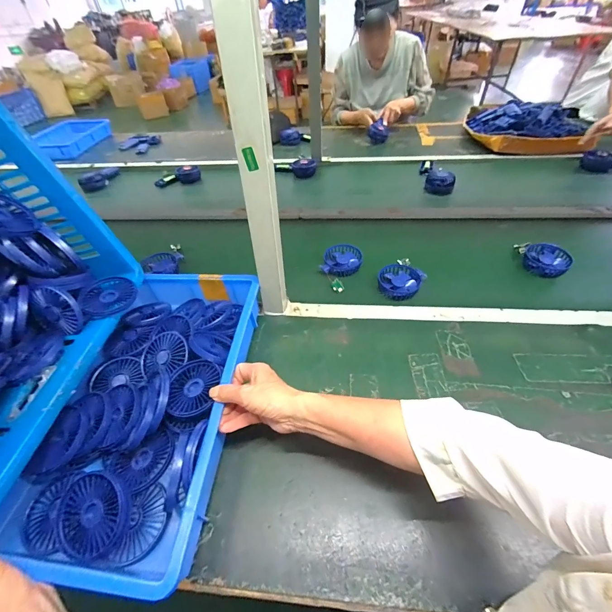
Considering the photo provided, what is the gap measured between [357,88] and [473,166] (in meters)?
0.63

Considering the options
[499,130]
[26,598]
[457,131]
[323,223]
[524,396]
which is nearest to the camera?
[26,598]

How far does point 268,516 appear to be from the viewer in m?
0.40

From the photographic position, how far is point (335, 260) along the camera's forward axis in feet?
2.36

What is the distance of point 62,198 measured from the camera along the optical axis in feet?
1.50

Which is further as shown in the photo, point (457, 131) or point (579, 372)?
point (457, 131)

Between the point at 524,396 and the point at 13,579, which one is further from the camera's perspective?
the point at 524,396

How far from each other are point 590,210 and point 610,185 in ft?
0.83

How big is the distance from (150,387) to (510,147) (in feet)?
4.28

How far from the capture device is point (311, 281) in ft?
2.89

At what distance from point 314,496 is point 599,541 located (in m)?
0.28

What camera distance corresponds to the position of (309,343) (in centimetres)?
56.7

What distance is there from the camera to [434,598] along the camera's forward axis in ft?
1.13

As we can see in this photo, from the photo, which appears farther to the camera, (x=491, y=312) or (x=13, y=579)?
(x=491, y=312)

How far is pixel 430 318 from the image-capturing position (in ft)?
1.95

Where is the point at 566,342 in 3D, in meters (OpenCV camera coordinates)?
(0.453, 0.063, 0.550)

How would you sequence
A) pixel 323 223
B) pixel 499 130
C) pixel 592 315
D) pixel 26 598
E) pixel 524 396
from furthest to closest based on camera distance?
pixel 499 130 → pixel 323 223 → pixel 592 315 → pixel 524 396 → pixel 26 598

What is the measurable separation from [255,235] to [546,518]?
44.5cm

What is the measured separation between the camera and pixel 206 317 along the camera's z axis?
561 millimetres

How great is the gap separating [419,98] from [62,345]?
1562 millimetres

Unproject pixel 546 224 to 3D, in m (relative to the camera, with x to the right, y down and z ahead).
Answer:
(0.654, -0.224, 0.846)

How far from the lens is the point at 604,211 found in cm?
82.2

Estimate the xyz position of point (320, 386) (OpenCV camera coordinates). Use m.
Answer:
(0.022, 0.130, 0.508)
